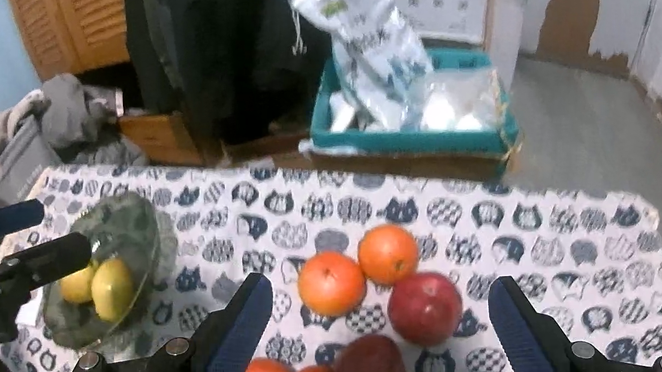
A tight bounding box around the yellow fruit @ column 113, row 289 must grow to also include the red apple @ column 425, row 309. Which side edge has to be pushed outward, the left or right one? right
To push the yellow fruit @ column 113, row 289 off the farther of the photo's left and right edges, which side of it do I poke, left or right? left
Suppose the image is rotated 180 degrees. Which of the orange @ column 388, row 252 or the red apple would end up nearer the bottom edge? the orange
